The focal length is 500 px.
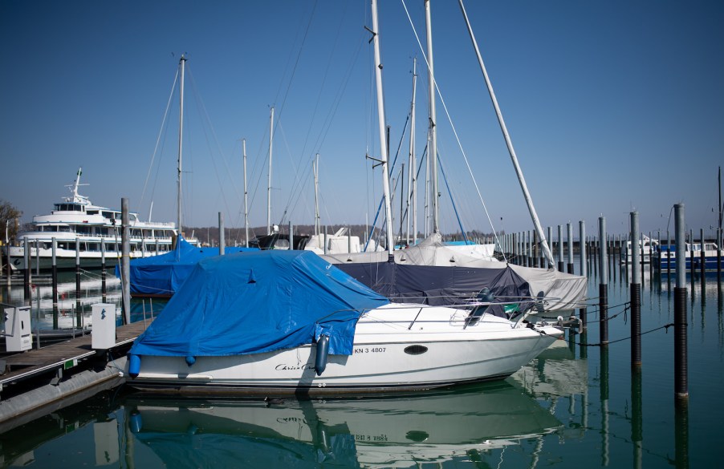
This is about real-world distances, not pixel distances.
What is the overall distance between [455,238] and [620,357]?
5389cm

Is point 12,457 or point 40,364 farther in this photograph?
point 40,364

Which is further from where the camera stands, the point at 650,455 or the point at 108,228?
the point at 108,228

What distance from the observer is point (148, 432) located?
8820 millimetres

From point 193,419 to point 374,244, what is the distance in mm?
29120

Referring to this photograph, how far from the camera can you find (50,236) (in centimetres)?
5016

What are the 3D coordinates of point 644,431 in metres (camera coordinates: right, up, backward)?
(4.78, -3.34, -8.42)

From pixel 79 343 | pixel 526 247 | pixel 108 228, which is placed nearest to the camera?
pixel 79 343

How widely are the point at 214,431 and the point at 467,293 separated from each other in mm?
8552

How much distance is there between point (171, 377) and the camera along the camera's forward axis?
9.69 meters

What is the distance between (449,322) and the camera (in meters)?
9.95

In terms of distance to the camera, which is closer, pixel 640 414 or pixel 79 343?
pixel 640 414

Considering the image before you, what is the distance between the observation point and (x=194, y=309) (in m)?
9.70

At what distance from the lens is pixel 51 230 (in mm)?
52750

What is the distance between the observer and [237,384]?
9609 mm

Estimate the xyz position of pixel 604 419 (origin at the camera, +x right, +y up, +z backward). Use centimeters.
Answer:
(439, -336, -902)

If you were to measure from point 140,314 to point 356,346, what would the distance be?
54.4 ft

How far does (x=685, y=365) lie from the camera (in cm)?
937

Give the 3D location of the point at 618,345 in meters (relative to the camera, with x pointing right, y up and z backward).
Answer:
(7.68, -3.34, -14.90)

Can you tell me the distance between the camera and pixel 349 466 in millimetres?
7504

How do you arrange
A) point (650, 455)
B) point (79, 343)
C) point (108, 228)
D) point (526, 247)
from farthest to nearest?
point (108, 228)
point (526, 247)
point (79, 343)
point (650, 455)

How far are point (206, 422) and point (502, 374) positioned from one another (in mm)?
5790

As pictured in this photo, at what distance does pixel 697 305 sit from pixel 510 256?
33.9ft
